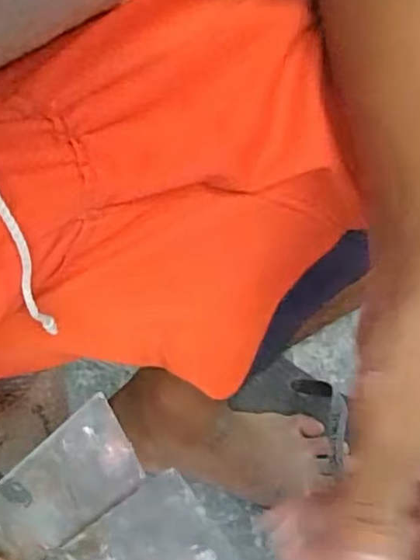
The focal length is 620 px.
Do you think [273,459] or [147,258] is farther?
[273,459]

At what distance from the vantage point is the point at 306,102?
352mm

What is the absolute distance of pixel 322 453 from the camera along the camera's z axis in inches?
22.23

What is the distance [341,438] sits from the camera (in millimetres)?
525

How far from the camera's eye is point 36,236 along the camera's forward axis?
320mm

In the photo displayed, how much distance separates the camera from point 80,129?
323mm

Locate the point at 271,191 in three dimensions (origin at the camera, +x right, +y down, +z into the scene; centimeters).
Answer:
(3.2, -4.6, 35.4)

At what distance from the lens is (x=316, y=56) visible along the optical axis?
0.360m

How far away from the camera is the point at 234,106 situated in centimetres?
34.5

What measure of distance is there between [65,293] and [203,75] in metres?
0.139

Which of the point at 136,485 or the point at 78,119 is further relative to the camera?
the point at 78,119

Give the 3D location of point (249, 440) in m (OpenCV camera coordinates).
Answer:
(0.035, 0.140, 0.538)

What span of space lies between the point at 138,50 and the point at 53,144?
0.070 metres

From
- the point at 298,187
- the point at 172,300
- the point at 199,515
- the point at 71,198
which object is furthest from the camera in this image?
the point at 172,300

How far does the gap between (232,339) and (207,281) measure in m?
0.054

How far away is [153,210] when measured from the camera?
0.346m

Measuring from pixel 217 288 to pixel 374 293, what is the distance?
138 millimetres

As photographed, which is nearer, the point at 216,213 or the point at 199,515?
the point at 199,515

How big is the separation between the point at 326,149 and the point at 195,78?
7.8cm

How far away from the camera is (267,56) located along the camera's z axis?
0.356 m

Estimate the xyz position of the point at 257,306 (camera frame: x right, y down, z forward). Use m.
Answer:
(0.030, 0.018, 0.414)

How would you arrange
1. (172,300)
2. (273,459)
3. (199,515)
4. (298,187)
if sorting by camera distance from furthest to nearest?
(273,459)
(172,300)
(298,187)
(199,515)

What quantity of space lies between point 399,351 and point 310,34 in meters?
0.198
